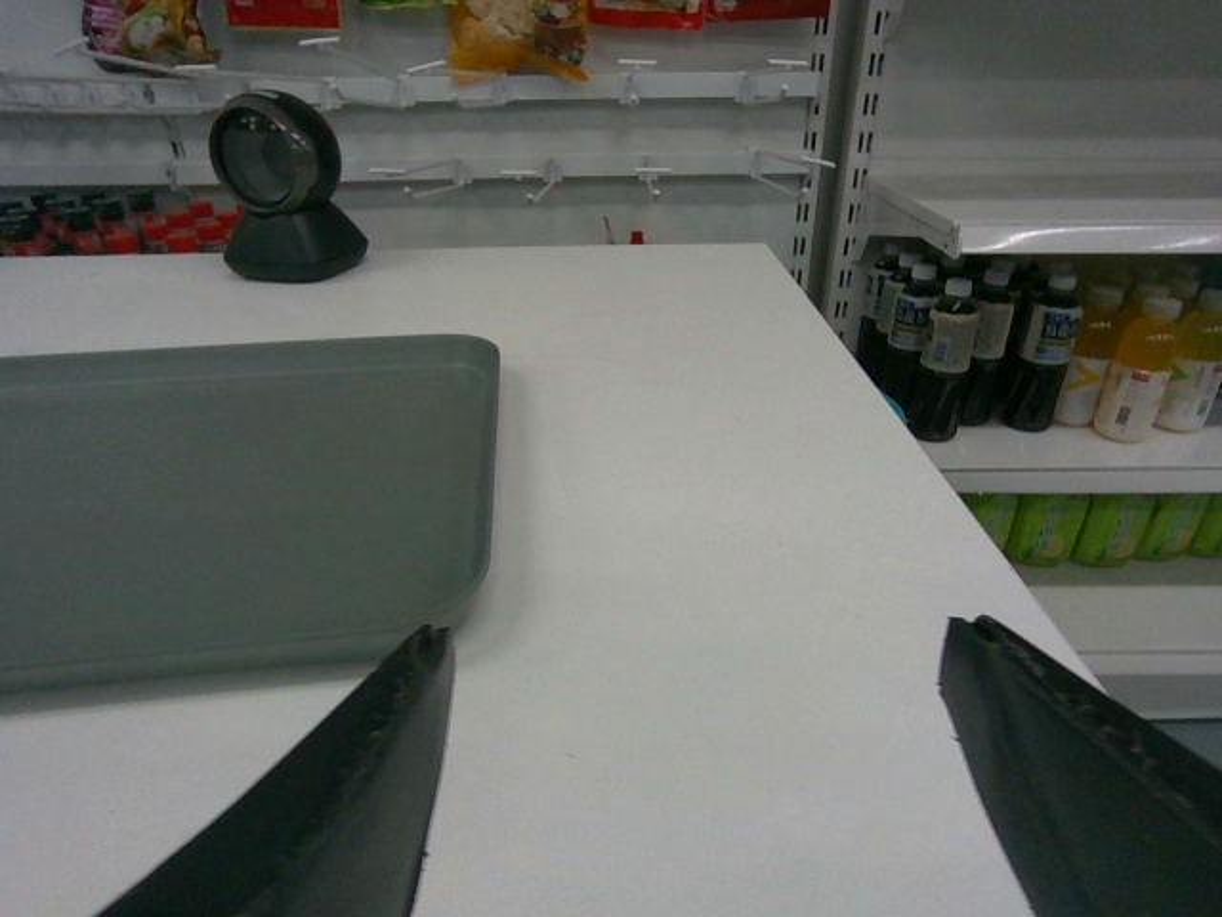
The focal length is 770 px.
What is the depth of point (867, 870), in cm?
18.7
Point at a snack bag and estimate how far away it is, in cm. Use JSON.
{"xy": [499, 37], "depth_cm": 95.1}
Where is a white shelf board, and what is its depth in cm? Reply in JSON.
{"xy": [986, 459], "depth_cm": 96.8}
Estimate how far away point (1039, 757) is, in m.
0.08
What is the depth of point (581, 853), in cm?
19.1
